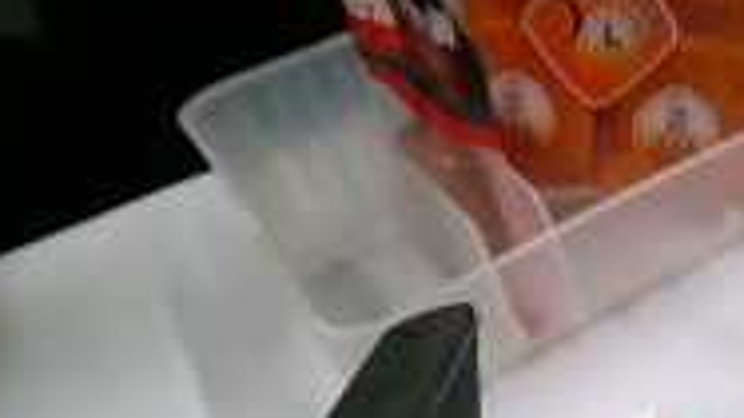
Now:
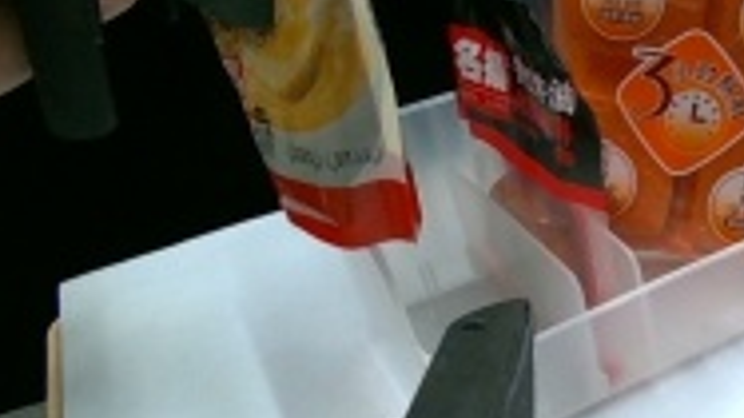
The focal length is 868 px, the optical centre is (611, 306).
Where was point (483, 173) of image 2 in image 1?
[386, 118]
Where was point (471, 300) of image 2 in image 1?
[396, 261]
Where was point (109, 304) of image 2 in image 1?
[26, 289]
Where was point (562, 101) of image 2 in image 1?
[442, 33]
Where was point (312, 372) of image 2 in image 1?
[230, 345]
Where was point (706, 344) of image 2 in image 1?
[636, 286]
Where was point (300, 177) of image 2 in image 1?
moved
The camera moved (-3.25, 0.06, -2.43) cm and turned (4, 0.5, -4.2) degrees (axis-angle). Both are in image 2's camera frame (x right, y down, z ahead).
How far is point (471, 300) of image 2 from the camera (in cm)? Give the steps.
Same point in image 1: (396, 261)
Lens distortion: small
Without the rotation = (396, 261) rotated by (-4, -0.5, 4.2) degrees = (390, 306)
Parallax in x = 390 - 471 = -81 px
Pixels from centre = 390 - 611 = -221 px
Depth = (focal length * move right - pixels from centre * move ahead) / parallax = (868 * (-3.25) - (-221) * (-2.43)) / (-81) = (-2821 - 537.03) / (-81) = -3358.03 / (-81) = 41.5 cm
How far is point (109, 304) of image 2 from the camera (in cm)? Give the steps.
Same point in image 1: (26, 289)
Lens distortion: small
Without the rotation = (26, 289) rotated by (-4, -0.5, 4.2) degrees = (16, 306)
Parallax in x = 16 - 109 = -93 px
Pixels from centre = 16 - 611 = -595 px
Depth = (focal length * move right - pixels from centre * move ahead) / parallax = (868 * (-3.25) - (-595) * (-2.43)) / (-93) = (-2821 - 1445.85) / (-93) = -4266.85 / (-93) = 45.9 cm
